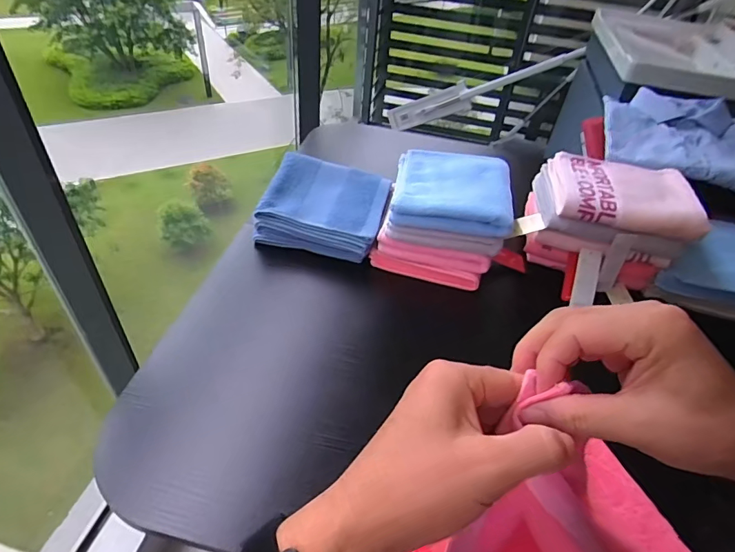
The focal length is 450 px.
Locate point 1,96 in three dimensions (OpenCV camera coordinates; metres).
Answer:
(-0.381, -0.187, 0.464)

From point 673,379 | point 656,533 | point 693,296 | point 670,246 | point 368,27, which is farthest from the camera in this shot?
point 368,27

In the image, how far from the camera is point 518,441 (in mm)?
223

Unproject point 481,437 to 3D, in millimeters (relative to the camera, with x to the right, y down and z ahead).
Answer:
(58, 82, 227)

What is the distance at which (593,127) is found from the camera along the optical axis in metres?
0.839

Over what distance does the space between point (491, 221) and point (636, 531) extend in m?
0.367

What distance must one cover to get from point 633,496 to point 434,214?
384mm

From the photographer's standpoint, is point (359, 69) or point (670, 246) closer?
point (670, 246)

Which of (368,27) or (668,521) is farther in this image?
(368,27)

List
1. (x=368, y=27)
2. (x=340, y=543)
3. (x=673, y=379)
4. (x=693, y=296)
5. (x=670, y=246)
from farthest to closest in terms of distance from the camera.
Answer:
(x=368, y=27)
(x=693, y=296)
(x=670, y=246)
(x=673, y=379)
(x=340, y=543)

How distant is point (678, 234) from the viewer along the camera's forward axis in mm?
612

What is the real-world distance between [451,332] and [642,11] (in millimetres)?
1631

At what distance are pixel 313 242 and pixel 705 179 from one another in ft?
2.023

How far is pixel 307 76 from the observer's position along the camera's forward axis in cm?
138.3

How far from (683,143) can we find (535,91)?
1539mm

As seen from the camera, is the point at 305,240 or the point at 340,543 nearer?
the point at 340,543

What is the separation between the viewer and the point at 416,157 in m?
0.727

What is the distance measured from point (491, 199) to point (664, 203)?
0.236 meters

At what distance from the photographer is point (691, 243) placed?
641 millimetres

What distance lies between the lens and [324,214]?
678 mm

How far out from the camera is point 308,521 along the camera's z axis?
0.217 metres

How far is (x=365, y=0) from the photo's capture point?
2.050 m

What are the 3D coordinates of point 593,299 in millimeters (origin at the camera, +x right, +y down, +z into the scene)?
(329, 35, 651)
